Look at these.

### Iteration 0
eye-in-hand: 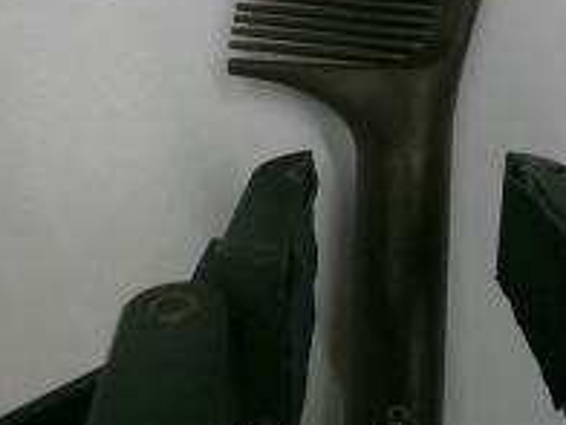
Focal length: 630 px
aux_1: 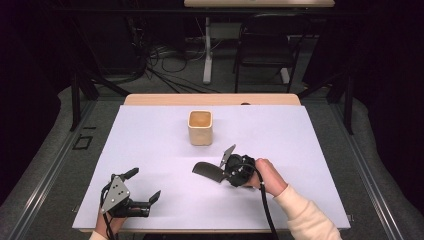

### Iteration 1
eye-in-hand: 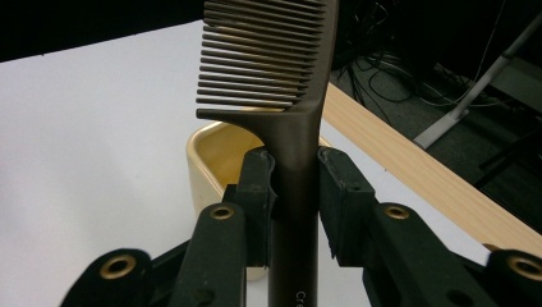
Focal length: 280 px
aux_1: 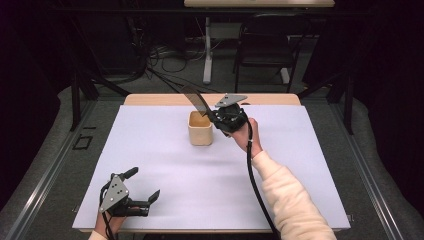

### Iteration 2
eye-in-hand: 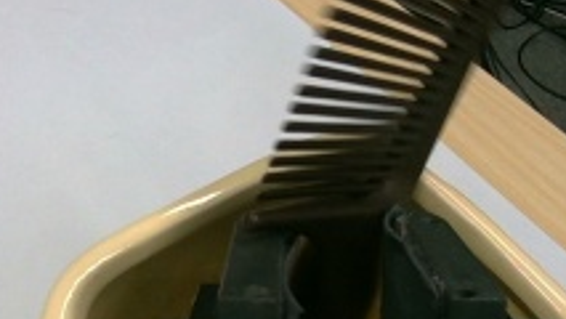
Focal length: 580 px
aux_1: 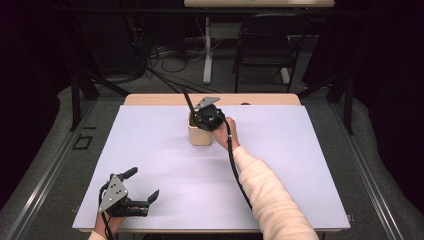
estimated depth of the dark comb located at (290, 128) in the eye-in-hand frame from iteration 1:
88 millimeters
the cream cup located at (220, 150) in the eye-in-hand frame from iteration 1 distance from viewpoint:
202 millimeters
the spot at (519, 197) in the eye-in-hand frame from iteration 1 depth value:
1181 millimeters
